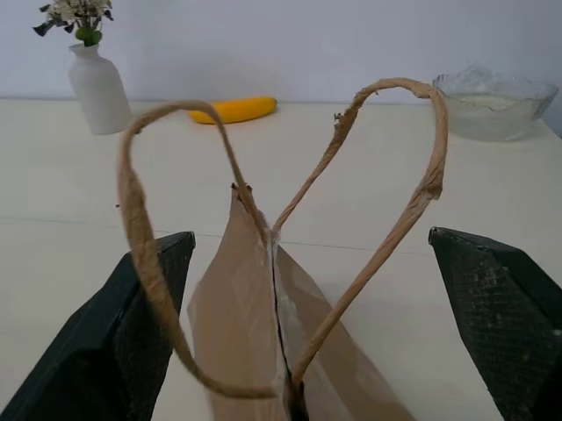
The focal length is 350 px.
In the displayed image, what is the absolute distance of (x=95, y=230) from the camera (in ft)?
1.280

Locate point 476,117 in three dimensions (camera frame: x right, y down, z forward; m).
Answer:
(0.297, -0.139, 0.512)

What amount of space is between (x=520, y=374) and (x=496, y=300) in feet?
0.046

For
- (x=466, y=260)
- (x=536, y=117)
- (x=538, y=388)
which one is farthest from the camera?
(x=536, y=117)

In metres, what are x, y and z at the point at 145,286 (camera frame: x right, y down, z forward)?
(-0.026, 0.015, 0.067)

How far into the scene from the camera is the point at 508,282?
0.067 m

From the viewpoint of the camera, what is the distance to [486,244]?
7.8 centimetres

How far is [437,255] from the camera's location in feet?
0.319

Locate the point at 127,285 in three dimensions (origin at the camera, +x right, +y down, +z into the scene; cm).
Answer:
(-2.9, 1.5, 6.7)

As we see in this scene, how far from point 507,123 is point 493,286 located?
1.799ft

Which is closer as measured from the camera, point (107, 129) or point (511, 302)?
point (511, 302)

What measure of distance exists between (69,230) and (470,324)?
1.382ft

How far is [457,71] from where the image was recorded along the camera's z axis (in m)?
0.608

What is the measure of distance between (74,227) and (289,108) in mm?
436

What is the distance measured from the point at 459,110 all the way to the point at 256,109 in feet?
1.089

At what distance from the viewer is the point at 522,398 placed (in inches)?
2.55

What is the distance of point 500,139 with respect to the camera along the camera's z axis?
519 mm

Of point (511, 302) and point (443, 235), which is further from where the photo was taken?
point (443, 235)

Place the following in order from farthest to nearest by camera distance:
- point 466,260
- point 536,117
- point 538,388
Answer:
point 536,117, point 466,260, point 538,388

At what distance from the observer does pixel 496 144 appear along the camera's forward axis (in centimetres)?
50.7

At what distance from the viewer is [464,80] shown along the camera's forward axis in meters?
0.608

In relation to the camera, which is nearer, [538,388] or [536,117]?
[538,388]
